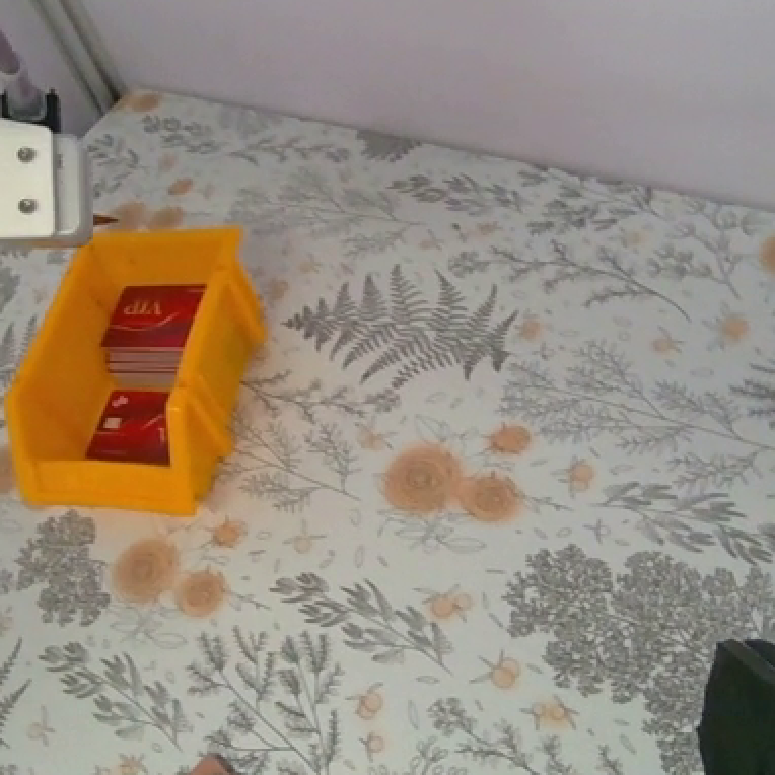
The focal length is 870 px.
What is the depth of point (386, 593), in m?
0.47
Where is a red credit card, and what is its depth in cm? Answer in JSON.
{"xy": [128, 441], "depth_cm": 57.6}
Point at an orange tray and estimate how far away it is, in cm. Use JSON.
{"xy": [61, 384], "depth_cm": 55.8}
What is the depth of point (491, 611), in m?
0.45
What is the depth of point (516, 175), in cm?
62.7
